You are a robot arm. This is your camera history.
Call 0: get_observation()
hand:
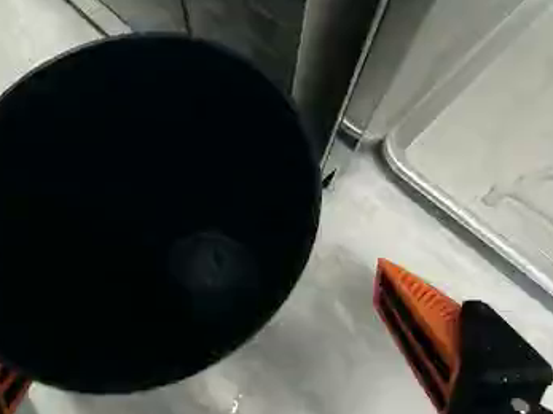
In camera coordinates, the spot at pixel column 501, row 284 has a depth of 252 millimetres.
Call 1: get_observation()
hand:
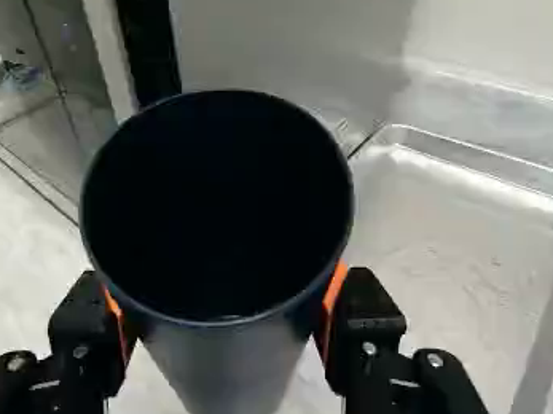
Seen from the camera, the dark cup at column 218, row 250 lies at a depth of 181 millimetres.
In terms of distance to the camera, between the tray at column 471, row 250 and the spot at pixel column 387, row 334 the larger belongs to the tray at column 471, row 250.
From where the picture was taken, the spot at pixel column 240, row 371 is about 114 millimetres away.
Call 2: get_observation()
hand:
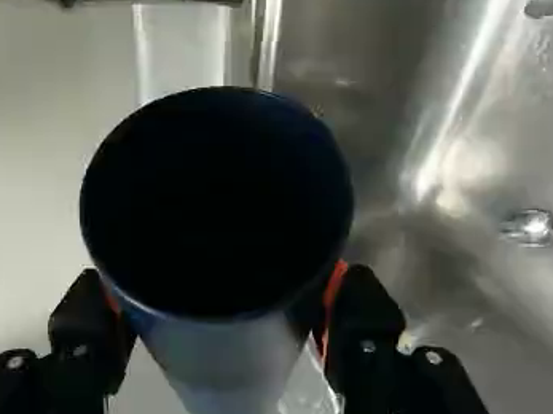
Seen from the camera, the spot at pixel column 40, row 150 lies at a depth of 433 millimetres.
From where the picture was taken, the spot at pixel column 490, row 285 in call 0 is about 251 millimetres away.
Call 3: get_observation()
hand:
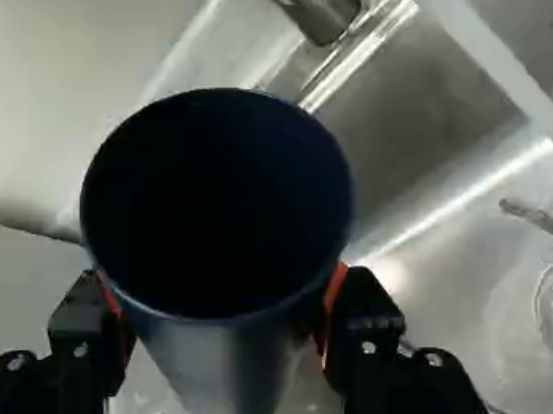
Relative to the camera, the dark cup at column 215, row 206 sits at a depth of 159 millimetres.
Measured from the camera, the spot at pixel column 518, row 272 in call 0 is 254 millimetres away.
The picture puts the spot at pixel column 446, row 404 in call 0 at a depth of 135 millimetres.
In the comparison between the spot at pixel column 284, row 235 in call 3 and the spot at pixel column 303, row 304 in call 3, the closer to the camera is the spot at pixel column 303, row 304 in call 3.
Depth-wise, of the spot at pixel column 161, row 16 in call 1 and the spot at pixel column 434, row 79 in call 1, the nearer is the spot at pixel column 161, row 16 in call 1.
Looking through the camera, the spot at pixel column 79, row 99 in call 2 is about 418 millimetres away.
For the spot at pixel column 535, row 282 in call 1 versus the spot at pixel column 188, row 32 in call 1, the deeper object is the spot at pixel column 535, row 282 in call 1.
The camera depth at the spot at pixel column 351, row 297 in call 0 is 246 millimetres.
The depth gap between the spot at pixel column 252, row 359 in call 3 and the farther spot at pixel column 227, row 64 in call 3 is 332 millimetres.
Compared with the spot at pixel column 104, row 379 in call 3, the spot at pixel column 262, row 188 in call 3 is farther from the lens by 30 millimetres.
